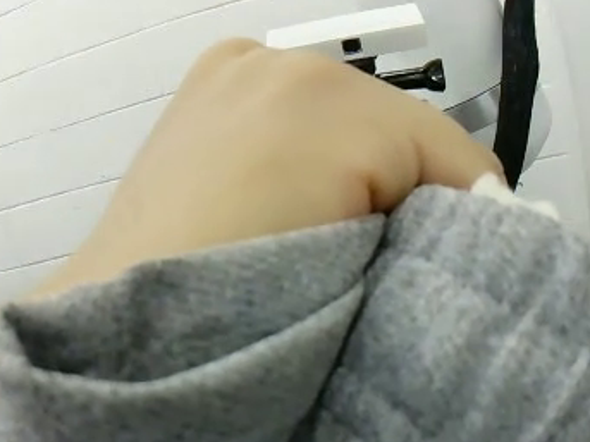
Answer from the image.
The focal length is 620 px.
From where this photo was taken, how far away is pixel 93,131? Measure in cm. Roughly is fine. It's 170 cm away.
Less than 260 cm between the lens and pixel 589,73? Yes
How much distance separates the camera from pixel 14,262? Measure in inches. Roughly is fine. I'd estimate 71 in.
